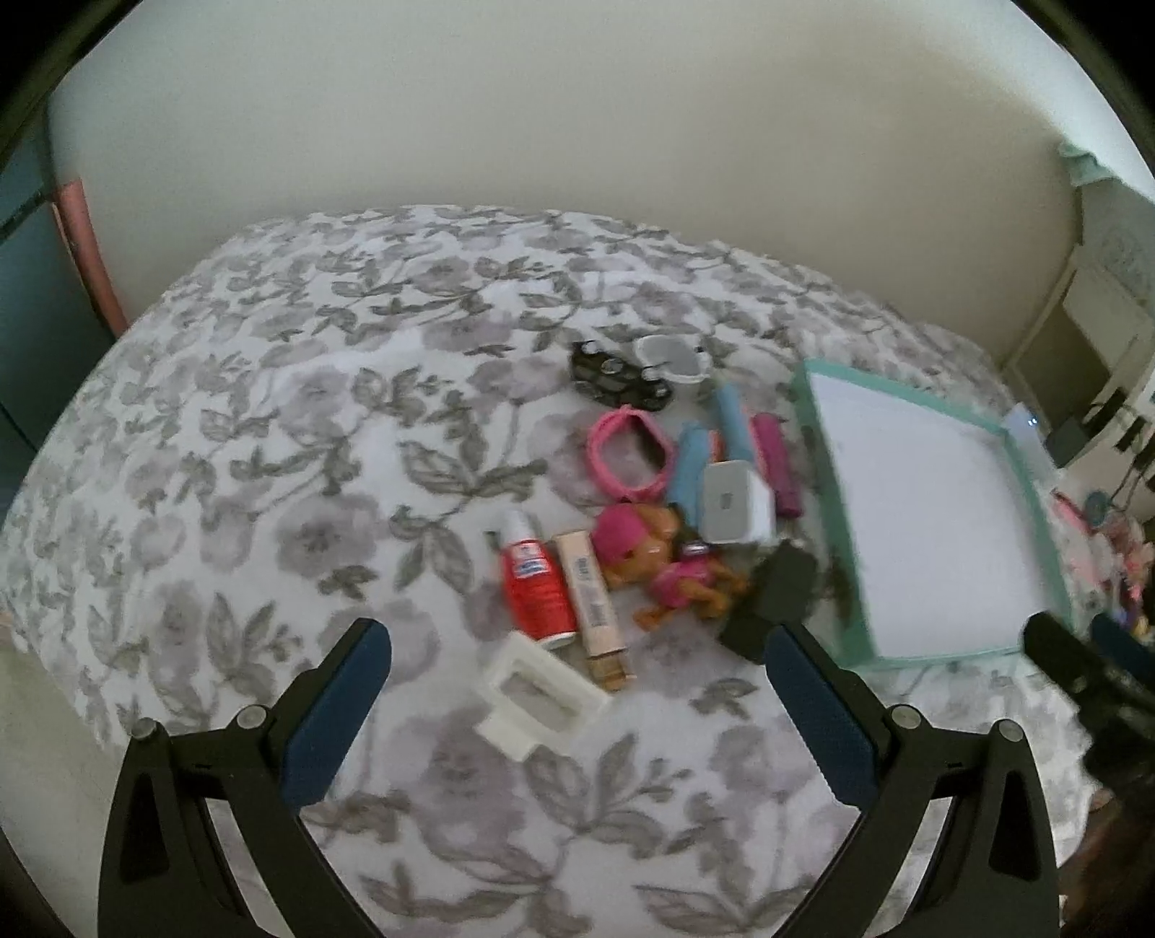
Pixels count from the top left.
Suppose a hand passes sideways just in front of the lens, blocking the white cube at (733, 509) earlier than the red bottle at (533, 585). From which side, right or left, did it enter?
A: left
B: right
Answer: B
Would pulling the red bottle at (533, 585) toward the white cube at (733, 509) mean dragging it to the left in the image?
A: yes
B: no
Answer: B
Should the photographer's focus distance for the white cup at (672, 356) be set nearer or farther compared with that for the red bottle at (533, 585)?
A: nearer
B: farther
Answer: B
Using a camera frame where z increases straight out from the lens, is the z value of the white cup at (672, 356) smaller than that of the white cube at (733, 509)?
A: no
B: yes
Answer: A
